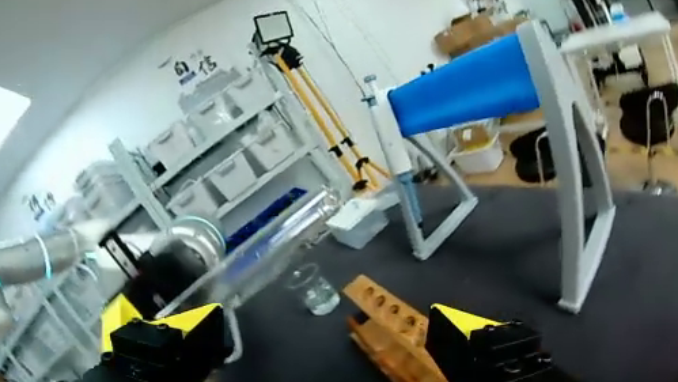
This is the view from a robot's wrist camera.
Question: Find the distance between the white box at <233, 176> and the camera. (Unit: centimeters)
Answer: 173.4 cm

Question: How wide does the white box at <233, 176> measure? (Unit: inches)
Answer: 9.9 in

